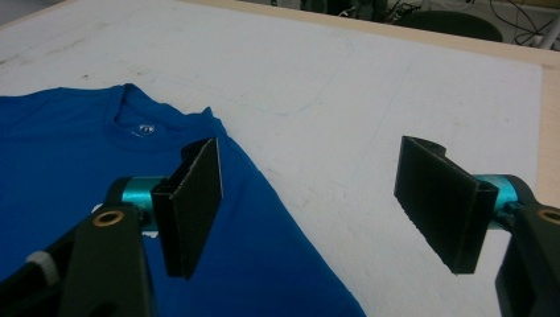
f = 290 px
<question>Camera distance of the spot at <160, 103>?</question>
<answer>31.0 centimeters</answer>
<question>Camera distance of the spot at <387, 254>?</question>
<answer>18.6 centimeters</answer>
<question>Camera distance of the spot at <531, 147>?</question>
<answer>23.5 centimeters</answer>
